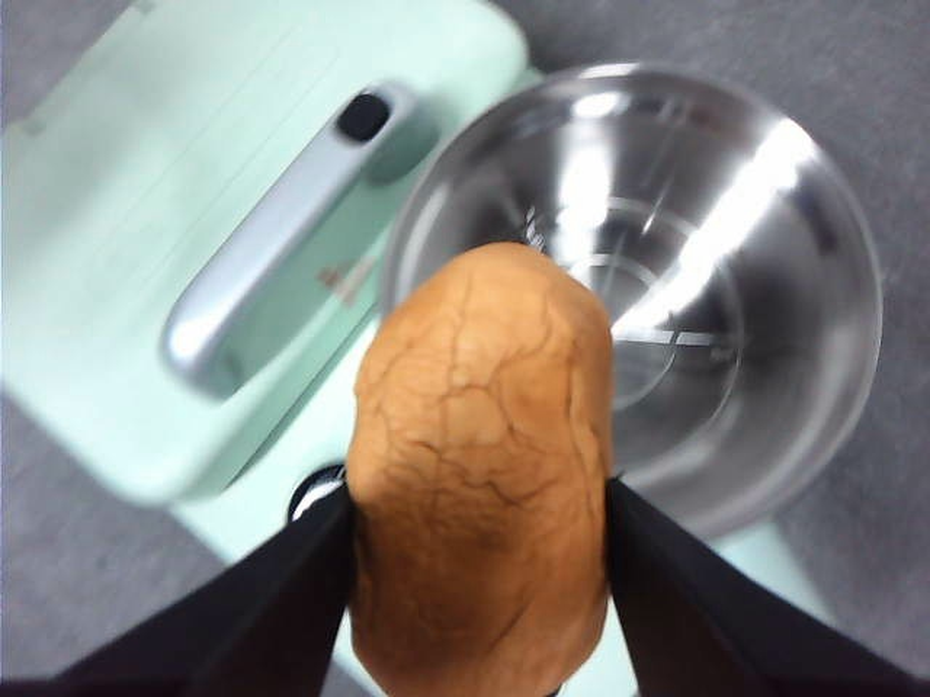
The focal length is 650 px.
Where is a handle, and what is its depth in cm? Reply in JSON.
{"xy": [382, 131], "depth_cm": 23.7}
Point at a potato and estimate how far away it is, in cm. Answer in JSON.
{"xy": [480, 453], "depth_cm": 10.8}
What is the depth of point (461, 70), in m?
0.284
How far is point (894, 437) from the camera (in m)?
0.328
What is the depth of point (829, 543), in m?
0.320
